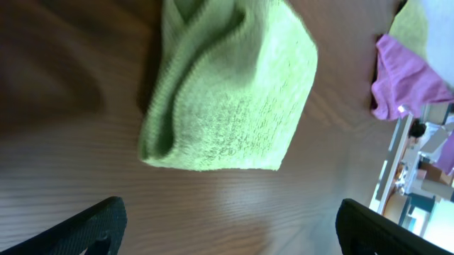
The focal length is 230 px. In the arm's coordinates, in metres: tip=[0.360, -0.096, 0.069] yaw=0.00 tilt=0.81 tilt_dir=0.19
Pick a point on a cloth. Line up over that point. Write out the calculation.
Cloth: at (238, 64)
Going straight down, the gripper lands at: (158, 165)
Error right in the image ≈ 0.043 m
Error up in the image ≈ 0.055 m
Image right, in the arm's axes = (cos(yaw), sin(yaw)) = (cos(0.00), sin(0.00)) = (1.000, 0.000)
Image up, in the arm's axes = (-sin(yaw), cos(yaw)) = (0.000, 1.000)
Move = error right × image right + error up × image up = 0.043 × (1.000, 0.000) + 0.055 × (0.000, 1.000) = (0.043, 0.055) m
New position = tip + move = (0.360, -0.096) + (0.043, 0.055) = (0.403, -0.041) m
Length of the move = √(0.043² + 0.055²) = 0.070 m
Lined up to begin with (within 0.02 m)? 0.070 ≥ 0.02, so no
